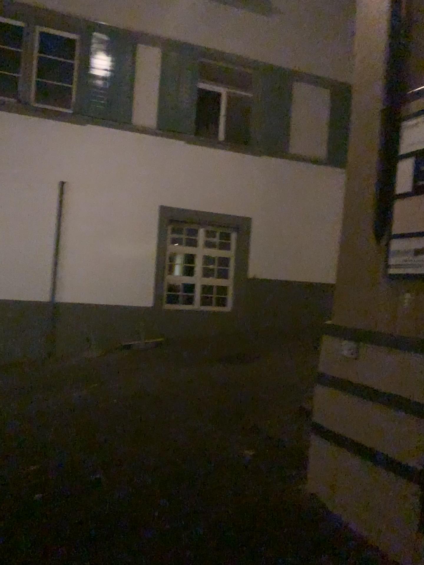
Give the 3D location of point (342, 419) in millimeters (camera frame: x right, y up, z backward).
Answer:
(862, -940, -3096)

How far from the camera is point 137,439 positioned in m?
4.28

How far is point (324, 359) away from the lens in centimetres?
332

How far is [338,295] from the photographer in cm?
328

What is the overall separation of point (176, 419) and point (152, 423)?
0.25 m

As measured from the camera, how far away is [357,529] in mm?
2838

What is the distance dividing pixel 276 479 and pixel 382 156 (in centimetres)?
238

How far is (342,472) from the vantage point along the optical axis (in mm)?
3029

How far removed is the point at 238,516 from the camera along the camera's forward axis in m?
3.01

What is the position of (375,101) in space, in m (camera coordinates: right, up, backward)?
(1.10, 1.17, -3.15)

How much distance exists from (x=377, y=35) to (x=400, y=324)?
77.5 inches

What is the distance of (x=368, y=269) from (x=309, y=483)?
60.9 inches

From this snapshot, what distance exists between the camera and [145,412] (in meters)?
4.94

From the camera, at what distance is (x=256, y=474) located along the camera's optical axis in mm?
3562

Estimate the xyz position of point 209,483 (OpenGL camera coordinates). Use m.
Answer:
(-0.01, -1.51, -3.44)

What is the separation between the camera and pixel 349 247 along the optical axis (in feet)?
10.6
